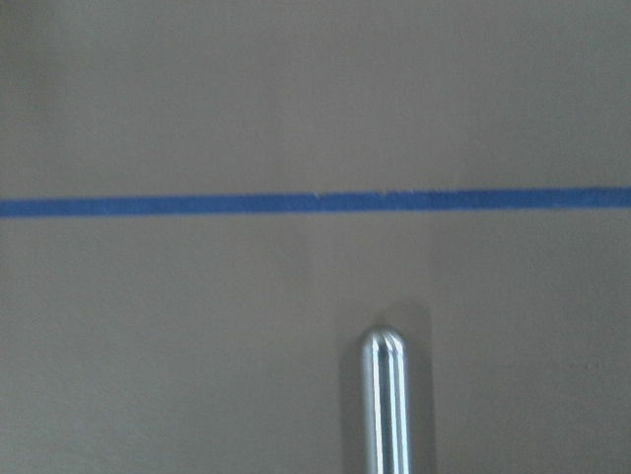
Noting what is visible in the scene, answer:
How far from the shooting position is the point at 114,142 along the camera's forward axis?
226mm

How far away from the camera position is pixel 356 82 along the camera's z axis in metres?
0.211

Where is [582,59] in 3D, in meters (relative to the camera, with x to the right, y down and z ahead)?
(0.116, -0.079, 0.200)

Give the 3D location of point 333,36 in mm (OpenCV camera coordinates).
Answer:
(8, -93, 209)

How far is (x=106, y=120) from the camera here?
8.85 inches

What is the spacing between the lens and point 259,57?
0.214 metres

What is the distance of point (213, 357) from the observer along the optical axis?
23.3 cm

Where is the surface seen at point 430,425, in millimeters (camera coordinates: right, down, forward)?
(56, 91, 226)

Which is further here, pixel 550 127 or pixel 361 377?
pixel 361 377

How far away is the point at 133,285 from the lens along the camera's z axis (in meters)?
0.233

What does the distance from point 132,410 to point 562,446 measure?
217 mm

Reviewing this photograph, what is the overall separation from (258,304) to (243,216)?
0.144 feet

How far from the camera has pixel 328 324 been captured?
0.738 feet

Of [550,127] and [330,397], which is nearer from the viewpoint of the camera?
[550,127]

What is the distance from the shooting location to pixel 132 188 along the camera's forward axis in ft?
0.747

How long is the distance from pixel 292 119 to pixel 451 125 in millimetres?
73

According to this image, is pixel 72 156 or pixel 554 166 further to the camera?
pixel 72 156

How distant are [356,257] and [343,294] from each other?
1.9 cm

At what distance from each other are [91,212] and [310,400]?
0.145 metres

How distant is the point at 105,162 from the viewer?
22.7cm

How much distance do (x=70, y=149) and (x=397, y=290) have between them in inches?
6.94
